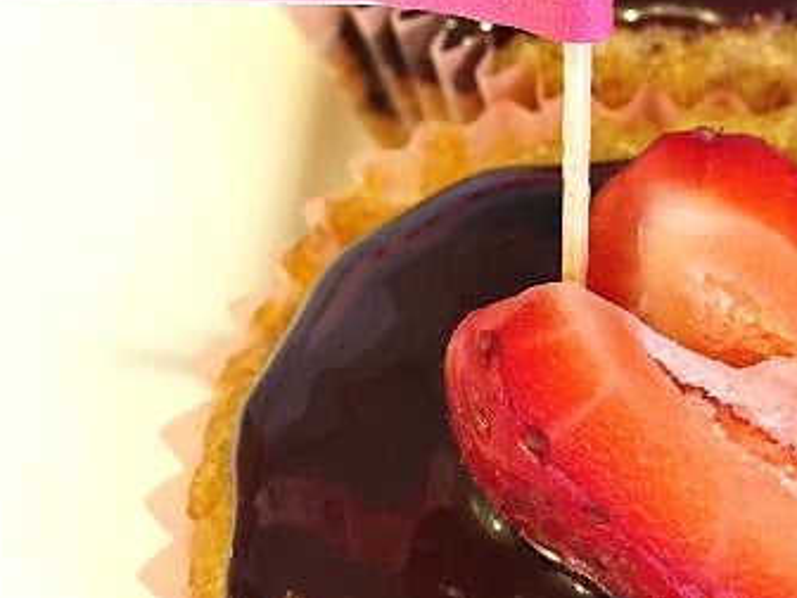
Please tell me the depth of the toothpick stick at <575, 160> as seen from the camera. In cm, please. A rough figure will do. Just the number.
19
Can you tell me which is farther away, the strawberry half at <769, 442> or the pink cupcake liner at <492, 72>?
pink cupcake liner
